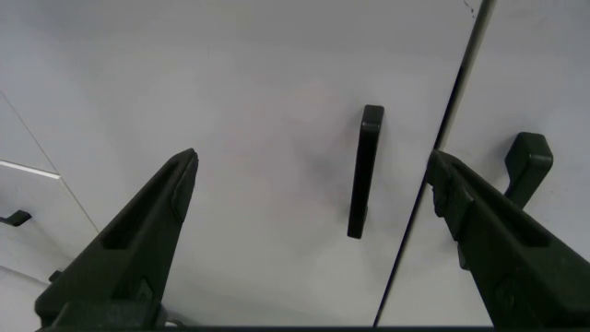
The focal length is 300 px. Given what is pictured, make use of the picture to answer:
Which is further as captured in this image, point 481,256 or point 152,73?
point 152,73

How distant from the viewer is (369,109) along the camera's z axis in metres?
0.176

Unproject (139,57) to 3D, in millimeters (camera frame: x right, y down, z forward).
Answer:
(-107, -77, 209)

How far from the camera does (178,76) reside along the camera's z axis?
0.209 m

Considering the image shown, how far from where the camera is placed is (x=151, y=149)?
0.270m

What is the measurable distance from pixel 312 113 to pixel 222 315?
41.5 centimetres

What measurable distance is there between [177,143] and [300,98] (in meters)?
0.123

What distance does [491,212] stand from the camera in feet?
0.288

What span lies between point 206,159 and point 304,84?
0.381 ft

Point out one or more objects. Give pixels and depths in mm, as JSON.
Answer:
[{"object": "black handle", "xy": [365, 172], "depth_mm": 184}]

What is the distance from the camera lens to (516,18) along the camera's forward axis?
0.437ft

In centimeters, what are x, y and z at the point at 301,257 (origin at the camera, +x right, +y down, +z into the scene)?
(1.0, 9.2, 30.5)

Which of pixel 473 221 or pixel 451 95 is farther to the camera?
pixel 451 95

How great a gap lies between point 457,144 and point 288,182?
0.124 metres

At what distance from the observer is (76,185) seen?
35.9cm

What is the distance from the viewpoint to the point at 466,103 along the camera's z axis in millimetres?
163

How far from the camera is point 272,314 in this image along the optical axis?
1.373 ft

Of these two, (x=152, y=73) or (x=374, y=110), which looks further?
(x=152, y=73)
